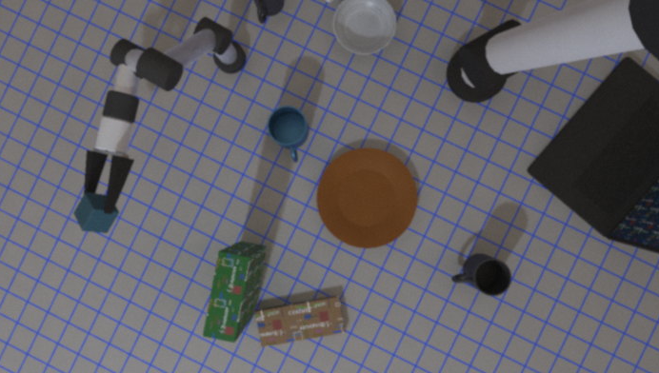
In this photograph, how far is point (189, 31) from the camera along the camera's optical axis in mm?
1175

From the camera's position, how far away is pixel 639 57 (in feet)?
3.787

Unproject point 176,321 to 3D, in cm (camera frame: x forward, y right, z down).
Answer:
(116.3, -35.7, 31.4)

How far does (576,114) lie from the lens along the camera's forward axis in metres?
1.143

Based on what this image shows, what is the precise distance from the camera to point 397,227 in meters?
1.144

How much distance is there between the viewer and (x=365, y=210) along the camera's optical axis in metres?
1.156

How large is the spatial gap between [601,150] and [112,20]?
1.170 meters

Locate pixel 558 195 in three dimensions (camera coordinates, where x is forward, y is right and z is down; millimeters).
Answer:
(1140, 515, 20)

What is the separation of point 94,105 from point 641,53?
1.270 meters

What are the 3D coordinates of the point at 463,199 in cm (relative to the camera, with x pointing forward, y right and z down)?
(115.6, 30.6, 3.0)

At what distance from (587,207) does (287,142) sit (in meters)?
0.693

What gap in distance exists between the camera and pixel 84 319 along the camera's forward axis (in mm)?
1167

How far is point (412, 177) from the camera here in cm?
114.2

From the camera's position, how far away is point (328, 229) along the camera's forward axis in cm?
114.3

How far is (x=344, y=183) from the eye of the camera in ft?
3.798

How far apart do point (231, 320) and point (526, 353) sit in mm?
672
